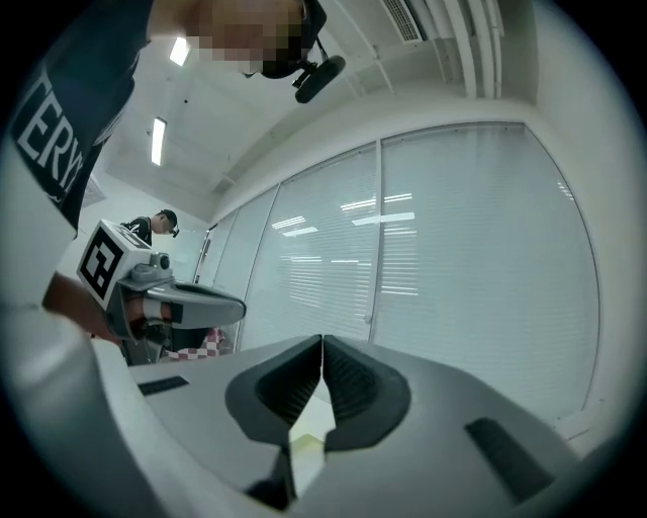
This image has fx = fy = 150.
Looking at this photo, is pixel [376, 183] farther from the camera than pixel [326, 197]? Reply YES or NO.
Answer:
NO.
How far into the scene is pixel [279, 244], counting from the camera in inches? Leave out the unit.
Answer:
46.1
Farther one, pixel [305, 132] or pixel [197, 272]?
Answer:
pixel [197, 272]
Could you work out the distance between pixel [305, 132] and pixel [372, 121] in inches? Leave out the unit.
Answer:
40.8
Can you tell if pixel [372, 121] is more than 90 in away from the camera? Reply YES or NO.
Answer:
NO.
